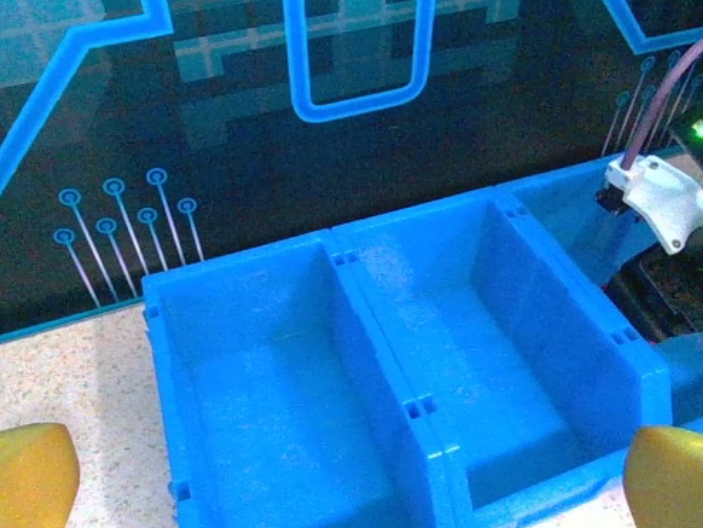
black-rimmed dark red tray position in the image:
not in frame
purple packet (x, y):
not in view
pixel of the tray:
(431, 410)
